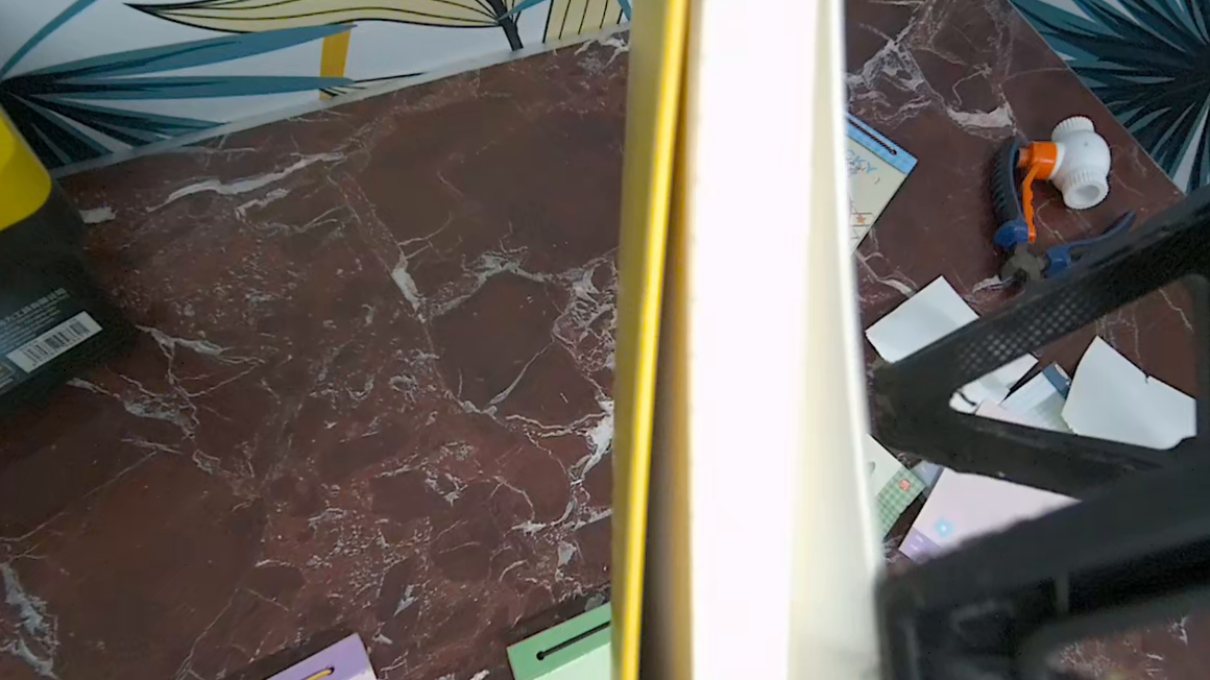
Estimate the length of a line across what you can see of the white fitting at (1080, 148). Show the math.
Actual span ≈ 7.7 cm
Endpoints: (1080, 116), (1082, 208)
Apparent span = √((1082 − 1080)² + (208 − 116)²) = 92 px
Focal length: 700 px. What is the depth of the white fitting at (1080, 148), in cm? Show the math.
Depth = focal length × actual span ÷ apparent span = 700 × 7.7 ÷ 92 = 58.6 cm
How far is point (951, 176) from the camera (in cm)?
58.8
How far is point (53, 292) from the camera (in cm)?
36.2
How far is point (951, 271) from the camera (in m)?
0.545
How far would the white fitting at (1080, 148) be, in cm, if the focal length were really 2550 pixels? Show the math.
Depth = focal length × actual span ÷ apparent span = 2550 × 7.7 ÷ 92 = 213.4 cm
